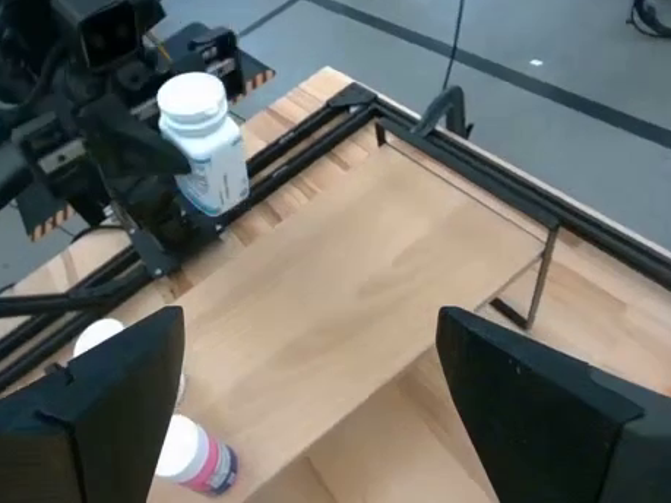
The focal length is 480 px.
Q: If I'm looking through this camera, how far away is the white-capped bottle at (198,127)?
A: 27.8cm.
Q: Does the white-capped bottle at (198,127) surpass 1.7cm in width?
A: Yes.
Q: The length of the white-capped bottle at (198,127) is what?
A: 9.2cm.
